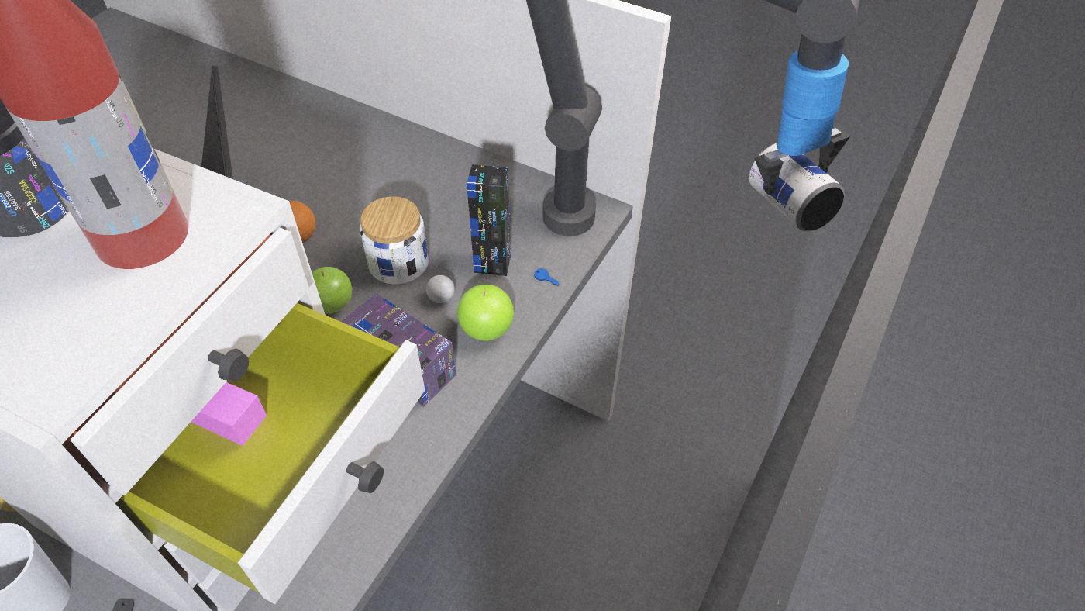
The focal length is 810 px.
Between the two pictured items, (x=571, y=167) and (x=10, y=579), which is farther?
(x=571, y=167)

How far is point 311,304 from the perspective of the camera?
808 mm

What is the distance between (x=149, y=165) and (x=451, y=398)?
51.9 centimetres

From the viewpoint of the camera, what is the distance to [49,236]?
684 mm

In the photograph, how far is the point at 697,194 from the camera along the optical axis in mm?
2242

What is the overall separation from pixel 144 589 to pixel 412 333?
408mm

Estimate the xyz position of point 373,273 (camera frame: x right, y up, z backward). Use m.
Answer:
(-0.244, 0.046, -1.166)

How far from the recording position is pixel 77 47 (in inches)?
20.84

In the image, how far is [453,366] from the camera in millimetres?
1053

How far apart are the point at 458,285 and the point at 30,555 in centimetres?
60.1

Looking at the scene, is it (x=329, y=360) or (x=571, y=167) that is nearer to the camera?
(x=329, y=360)

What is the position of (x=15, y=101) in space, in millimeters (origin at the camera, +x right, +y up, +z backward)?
(-349, 135, -535)

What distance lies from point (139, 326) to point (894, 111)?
240.4cm

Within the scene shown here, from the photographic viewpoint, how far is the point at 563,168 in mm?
1153

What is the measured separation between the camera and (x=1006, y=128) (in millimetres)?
2439

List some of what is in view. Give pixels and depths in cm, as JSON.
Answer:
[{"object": "key", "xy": [545, 276], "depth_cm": 117.9}, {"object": "jar", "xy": [394, 239], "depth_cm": 109.9}]

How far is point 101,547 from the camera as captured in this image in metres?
0.785

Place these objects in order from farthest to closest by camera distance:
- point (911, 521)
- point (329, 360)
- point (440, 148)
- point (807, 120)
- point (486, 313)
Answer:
point (911, 521), point (440, 148), point (486, 313), point (807, 120), point (329, 360)
